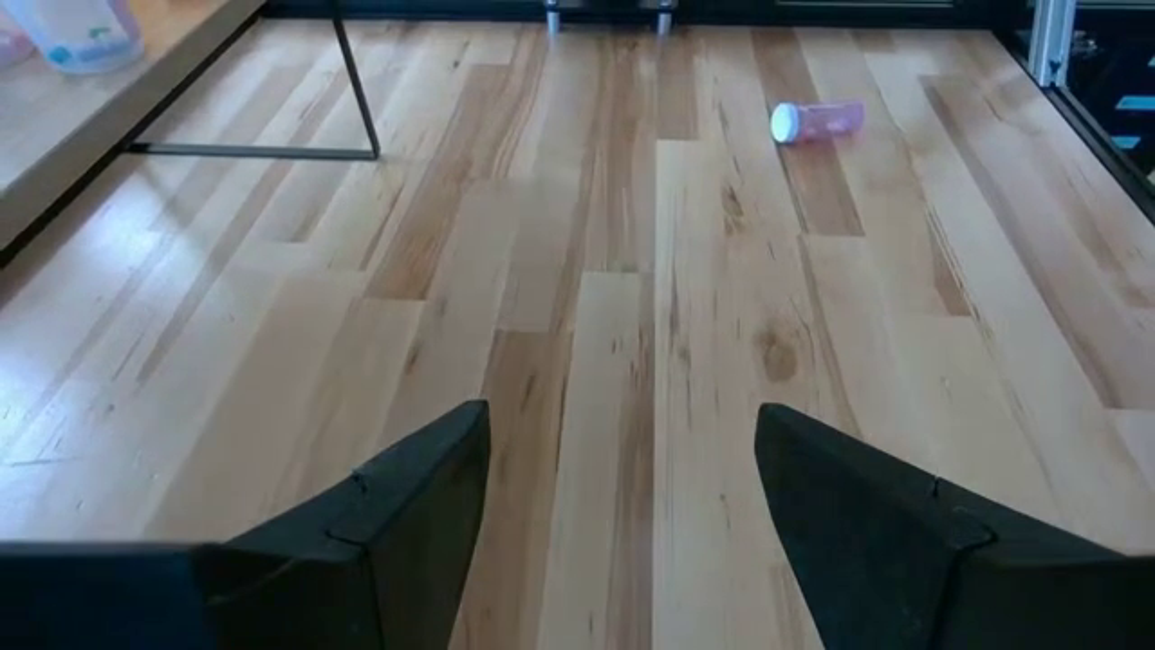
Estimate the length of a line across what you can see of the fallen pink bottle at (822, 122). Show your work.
True size: about 7.1 cm
Opposite edges: (769, 122), (861, 122)
Size in pixels = 861 - 769 = 92 px
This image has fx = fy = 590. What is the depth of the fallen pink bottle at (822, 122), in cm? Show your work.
Distance from the camera = focal length * true size / size in pixels = 590 * 7.1 / 92 = 45.5 cm
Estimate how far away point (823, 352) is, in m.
0.308
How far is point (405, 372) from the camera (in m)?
0.305
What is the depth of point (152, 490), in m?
0.265
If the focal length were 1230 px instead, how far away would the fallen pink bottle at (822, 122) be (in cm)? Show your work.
Distance from the camera = focal length * true size / size in pixels = 1230 * 7.1 / 92 = 94.9 cm
